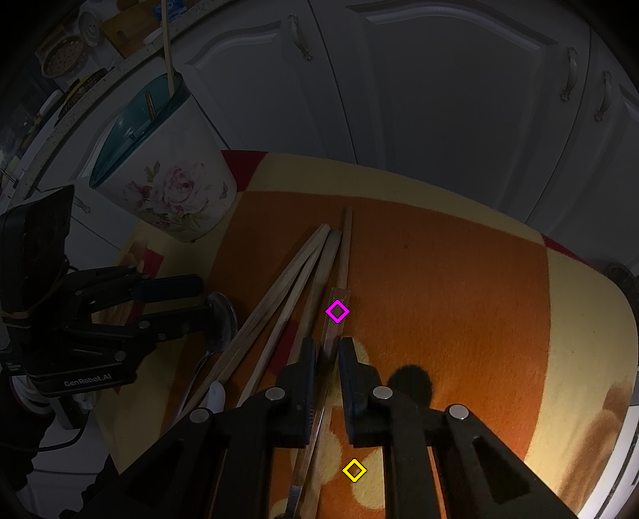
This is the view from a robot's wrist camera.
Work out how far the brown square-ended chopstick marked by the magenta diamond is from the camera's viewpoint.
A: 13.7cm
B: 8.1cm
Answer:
A
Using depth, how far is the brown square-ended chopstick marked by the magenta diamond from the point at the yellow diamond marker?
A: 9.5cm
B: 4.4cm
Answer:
A
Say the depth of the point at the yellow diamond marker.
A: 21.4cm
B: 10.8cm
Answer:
B
